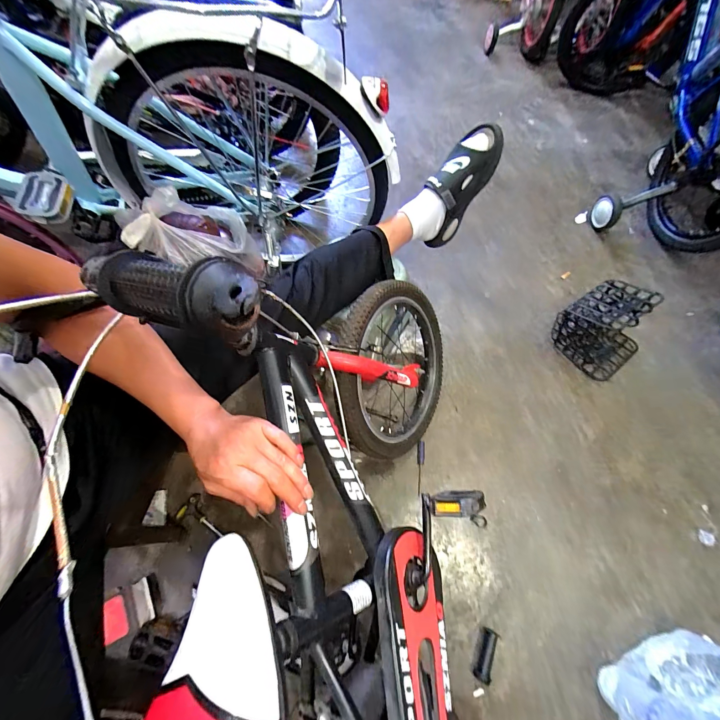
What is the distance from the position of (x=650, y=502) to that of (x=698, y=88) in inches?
48.00

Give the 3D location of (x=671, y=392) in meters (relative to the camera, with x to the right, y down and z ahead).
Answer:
(0.840, 0.087, 0.838)

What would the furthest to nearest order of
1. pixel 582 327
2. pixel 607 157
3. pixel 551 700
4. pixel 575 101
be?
1. pixel 575 101
2. pixel 607 157
3. pixel 582 327
4. pixel 551 700

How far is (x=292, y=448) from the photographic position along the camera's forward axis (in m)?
0.38

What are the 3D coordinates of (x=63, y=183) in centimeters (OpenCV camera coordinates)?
(-52.4, -31.1, 54.9)

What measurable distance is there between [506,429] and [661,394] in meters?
0.44

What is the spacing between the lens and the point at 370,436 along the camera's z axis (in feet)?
1.97

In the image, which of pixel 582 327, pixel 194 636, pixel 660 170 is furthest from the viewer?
pixel 660 170

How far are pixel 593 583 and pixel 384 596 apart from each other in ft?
1.88

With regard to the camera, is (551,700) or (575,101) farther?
(575,101)

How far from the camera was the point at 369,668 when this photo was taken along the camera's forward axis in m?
0.38

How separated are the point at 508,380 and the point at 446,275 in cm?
38.5

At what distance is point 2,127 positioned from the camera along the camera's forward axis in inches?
39.94

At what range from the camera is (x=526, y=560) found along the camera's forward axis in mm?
699

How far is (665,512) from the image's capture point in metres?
0.72

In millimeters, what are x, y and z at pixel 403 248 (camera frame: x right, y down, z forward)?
(142, -363, 1010)

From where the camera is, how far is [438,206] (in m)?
0.69

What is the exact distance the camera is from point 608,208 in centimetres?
100.2

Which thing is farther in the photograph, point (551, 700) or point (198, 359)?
point (551, 700)

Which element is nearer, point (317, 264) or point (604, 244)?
point (317, 264)

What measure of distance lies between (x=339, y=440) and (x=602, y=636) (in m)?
0.72

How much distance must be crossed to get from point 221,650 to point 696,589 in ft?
3.12

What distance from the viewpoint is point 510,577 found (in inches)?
27.11
